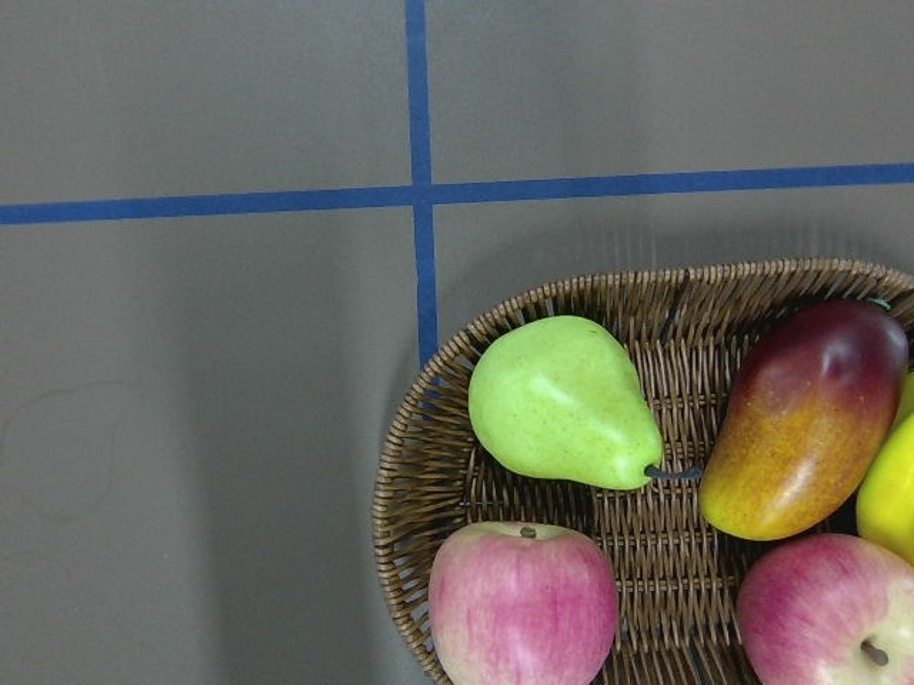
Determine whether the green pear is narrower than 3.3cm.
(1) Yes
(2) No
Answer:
(2) No
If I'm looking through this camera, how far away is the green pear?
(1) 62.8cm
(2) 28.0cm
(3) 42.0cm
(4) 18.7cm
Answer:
(2) 28.0cm
